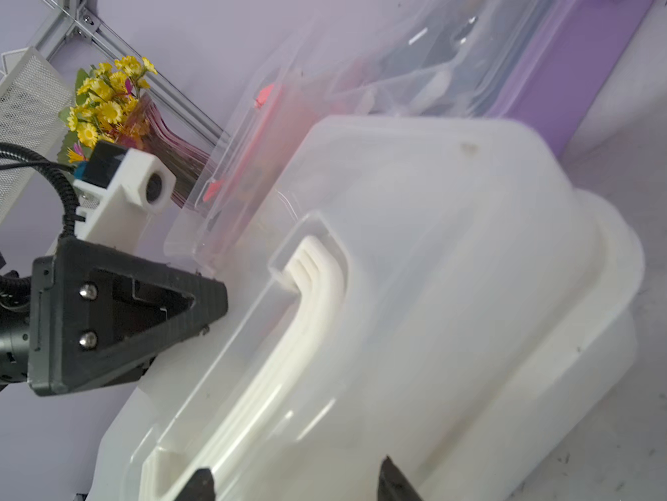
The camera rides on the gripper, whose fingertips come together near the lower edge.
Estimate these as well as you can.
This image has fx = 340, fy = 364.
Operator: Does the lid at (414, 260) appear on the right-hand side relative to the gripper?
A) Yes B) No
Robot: A)
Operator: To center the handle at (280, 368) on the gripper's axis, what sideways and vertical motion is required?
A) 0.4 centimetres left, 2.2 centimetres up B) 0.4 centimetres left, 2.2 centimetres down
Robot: A)
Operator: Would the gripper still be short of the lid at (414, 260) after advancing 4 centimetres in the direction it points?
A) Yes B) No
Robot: B)
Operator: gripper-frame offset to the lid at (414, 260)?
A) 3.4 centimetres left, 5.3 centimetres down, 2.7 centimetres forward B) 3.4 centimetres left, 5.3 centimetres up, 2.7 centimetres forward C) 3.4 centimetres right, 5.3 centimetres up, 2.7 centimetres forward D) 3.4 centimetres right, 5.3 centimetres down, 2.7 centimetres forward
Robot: C)
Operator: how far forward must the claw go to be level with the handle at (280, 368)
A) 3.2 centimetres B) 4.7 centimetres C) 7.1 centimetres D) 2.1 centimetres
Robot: D)
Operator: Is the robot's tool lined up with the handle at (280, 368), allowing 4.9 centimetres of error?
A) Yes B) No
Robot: A)
